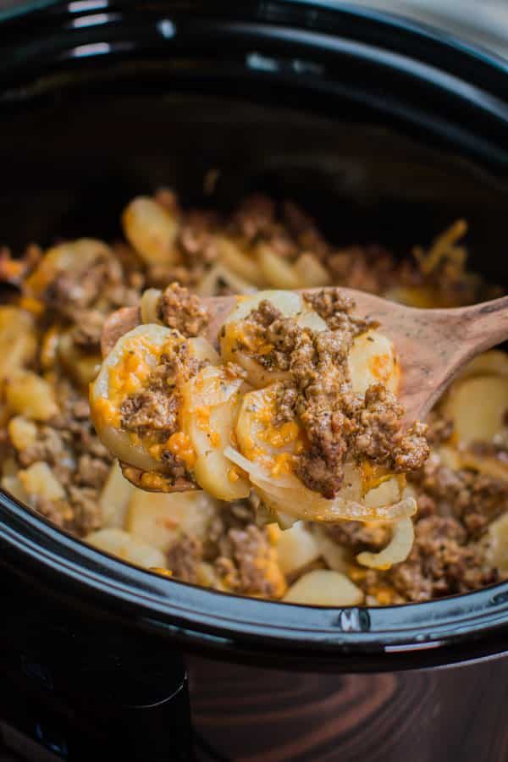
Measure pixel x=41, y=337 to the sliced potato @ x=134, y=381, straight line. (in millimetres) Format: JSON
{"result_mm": 190}

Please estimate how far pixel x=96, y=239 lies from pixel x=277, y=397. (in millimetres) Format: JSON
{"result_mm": 247}

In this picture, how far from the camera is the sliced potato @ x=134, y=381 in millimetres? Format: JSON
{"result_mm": 457}

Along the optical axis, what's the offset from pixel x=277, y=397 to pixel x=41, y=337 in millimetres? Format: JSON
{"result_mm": 182}

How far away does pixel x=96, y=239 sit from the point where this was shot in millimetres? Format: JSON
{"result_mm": 673}

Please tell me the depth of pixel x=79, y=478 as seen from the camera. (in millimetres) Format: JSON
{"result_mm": 560}

